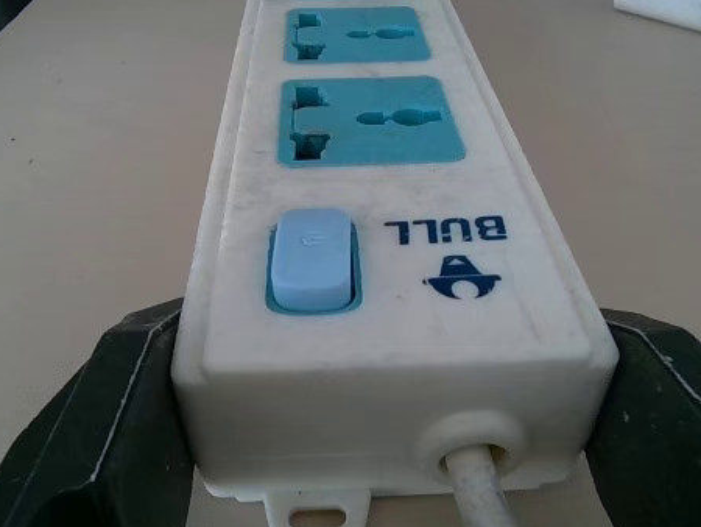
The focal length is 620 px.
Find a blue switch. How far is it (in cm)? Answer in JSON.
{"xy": [313, 251], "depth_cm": 8.2}
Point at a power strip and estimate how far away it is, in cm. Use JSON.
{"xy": [390, 307], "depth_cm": 7.9}
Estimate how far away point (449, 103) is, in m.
0.116
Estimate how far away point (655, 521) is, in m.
0.070
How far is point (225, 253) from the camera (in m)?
0.087
